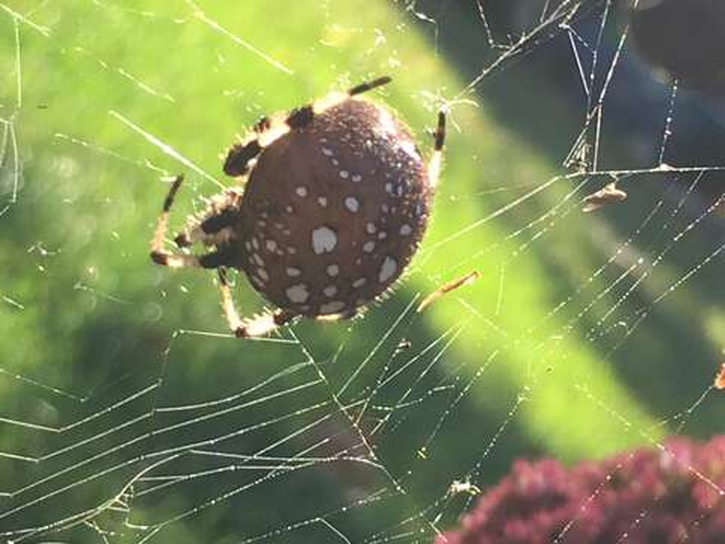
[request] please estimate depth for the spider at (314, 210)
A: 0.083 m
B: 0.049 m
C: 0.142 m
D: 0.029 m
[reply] C
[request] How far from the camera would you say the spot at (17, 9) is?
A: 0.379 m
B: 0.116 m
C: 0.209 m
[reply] C
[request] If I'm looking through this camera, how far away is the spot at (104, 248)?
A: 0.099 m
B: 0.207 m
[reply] B
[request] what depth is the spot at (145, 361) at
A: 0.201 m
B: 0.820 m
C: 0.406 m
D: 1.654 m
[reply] A
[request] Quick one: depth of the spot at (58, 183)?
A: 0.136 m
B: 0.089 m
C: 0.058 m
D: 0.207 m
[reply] D
